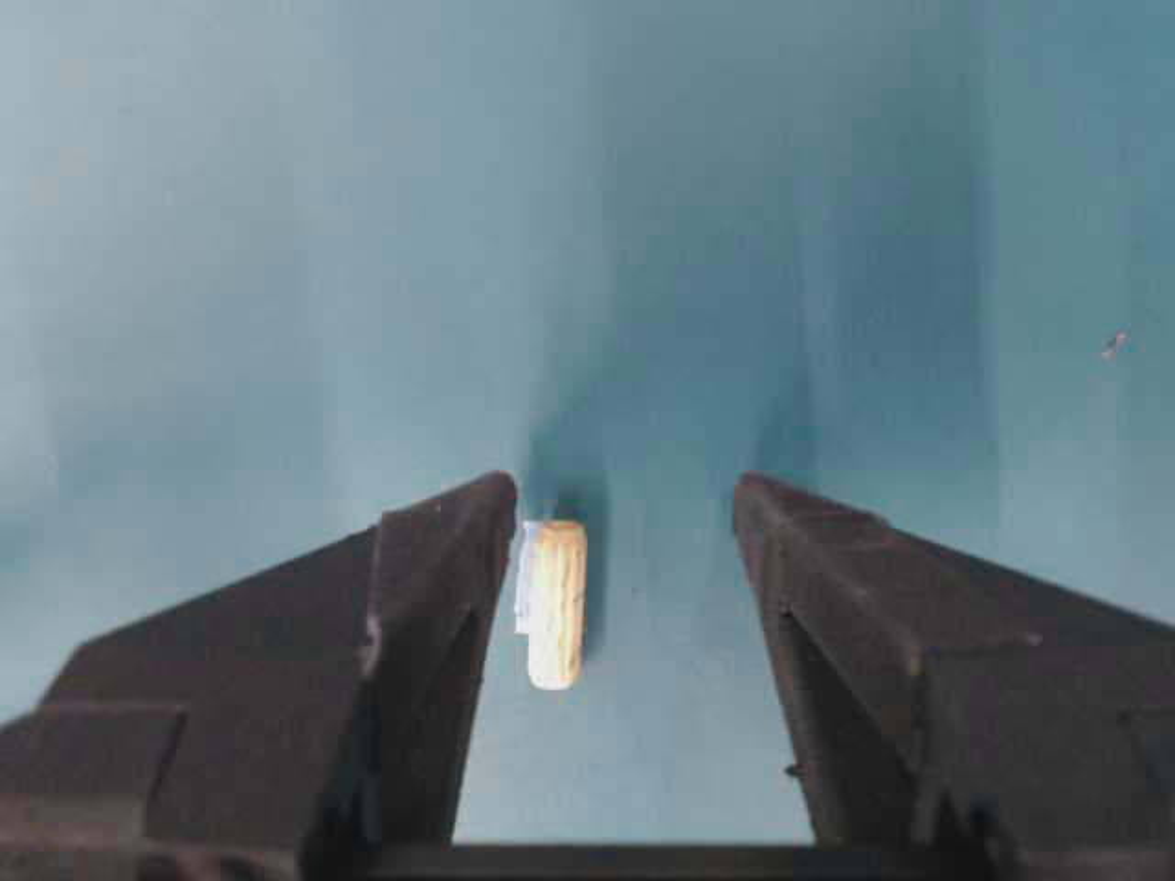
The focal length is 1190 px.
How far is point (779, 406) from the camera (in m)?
0.162
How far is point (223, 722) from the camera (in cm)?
7.2
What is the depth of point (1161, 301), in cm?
15.4
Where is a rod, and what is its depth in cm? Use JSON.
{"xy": [555, 602], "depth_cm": 16.2}
